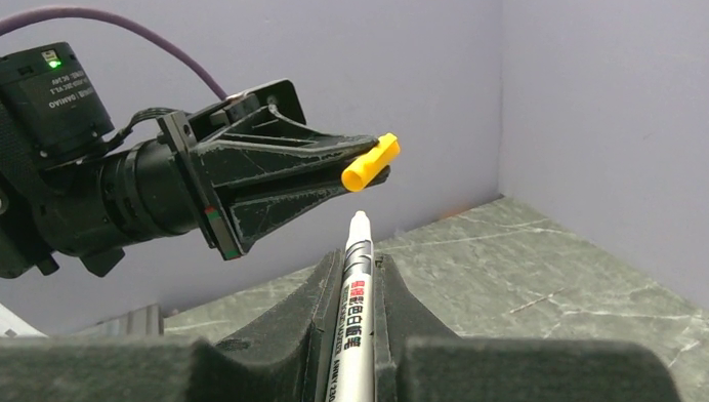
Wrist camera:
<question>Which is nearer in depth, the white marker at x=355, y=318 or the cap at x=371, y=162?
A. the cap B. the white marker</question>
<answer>B.</answer>
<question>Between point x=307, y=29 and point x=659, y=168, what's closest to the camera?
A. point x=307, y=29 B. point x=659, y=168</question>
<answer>B.</answer>
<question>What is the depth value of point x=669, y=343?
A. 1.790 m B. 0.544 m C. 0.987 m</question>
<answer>B.</answer>
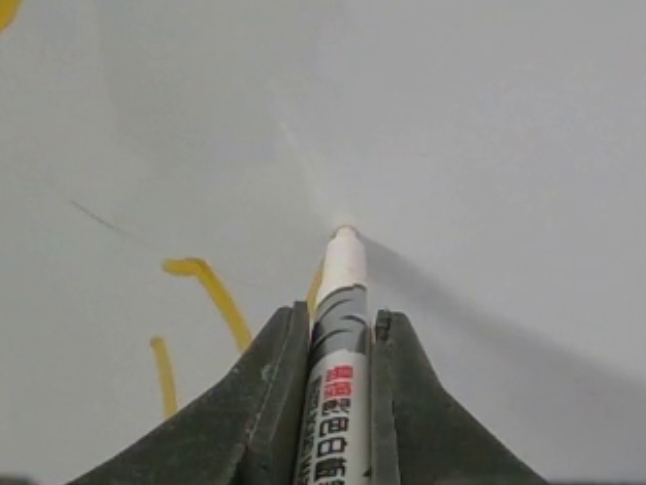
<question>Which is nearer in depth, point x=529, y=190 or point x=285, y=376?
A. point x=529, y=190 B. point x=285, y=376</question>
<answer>B.</answer>
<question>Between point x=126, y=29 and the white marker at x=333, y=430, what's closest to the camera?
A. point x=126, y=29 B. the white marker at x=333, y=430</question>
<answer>B.</answer>
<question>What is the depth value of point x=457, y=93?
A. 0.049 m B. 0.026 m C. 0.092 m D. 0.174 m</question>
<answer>D.</answer>
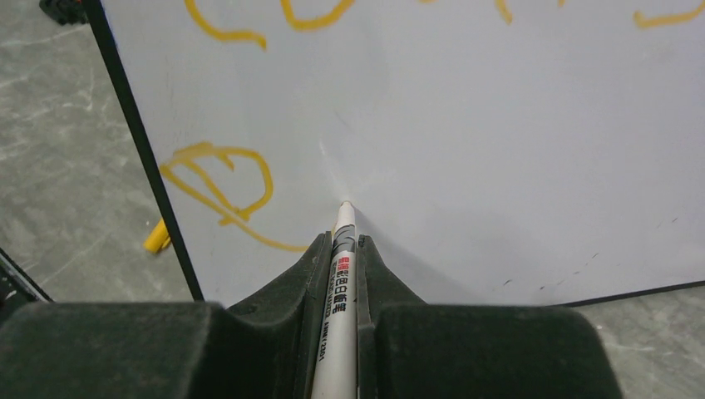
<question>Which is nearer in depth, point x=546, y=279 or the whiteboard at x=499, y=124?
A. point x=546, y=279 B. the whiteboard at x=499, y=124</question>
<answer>B.</answer>
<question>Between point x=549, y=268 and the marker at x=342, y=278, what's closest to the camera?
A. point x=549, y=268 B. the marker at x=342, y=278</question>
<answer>B.</answer>
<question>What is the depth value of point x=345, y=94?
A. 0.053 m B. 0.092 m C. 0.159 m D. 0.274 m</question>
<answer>C.</answer>
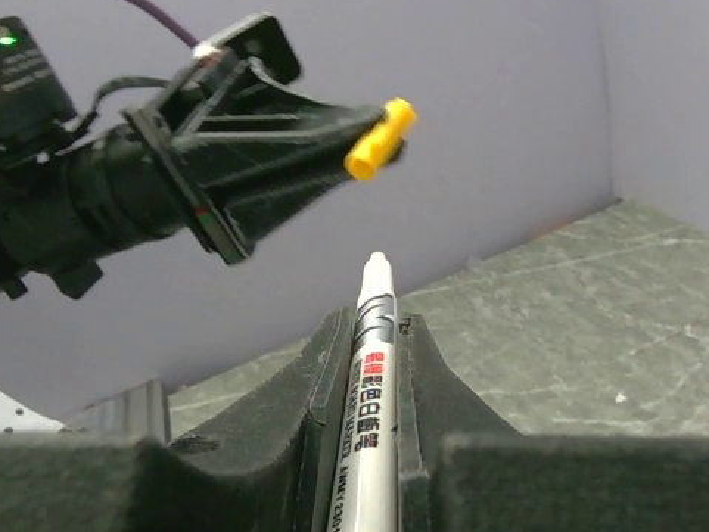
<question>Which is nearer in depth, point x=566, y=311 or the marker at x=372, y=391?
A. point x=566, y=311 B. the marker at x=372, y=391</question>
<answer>B.</answer>
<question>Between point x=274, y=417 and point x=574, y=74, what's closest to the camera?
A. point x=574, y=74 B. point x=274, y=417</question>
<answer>B.</answer>
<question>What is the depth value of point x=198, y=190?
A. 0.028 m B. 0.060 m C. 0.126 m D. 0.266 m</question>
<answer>D.</answer>
